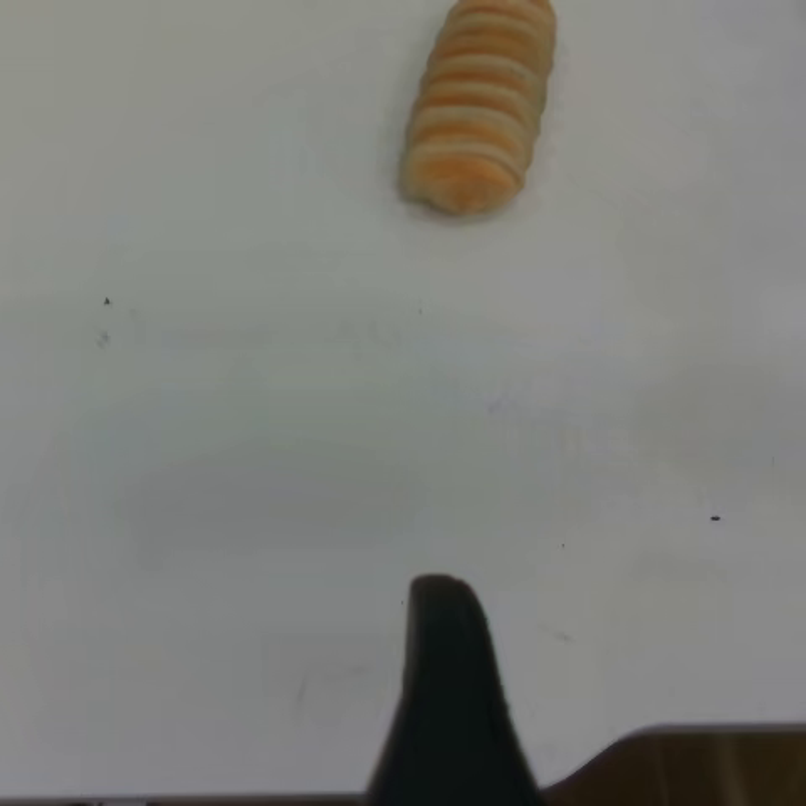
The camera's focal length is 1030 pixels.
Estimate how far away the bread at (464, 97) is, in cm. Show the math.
Real span ~ 6.2 cm
Endpoints: (422, 87), (539, 116)
Apparent span = sqrt((539 - 422)**2 + (116 - 87)**2) = 121 px
Distance from the camera = focal length * real span / apparent span = 1030 * 6.2 / 121 = 52.8 cm
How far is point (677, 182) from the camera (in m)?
0.54
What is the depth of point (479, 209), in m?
0.52
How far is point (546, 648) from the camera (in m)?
0.43
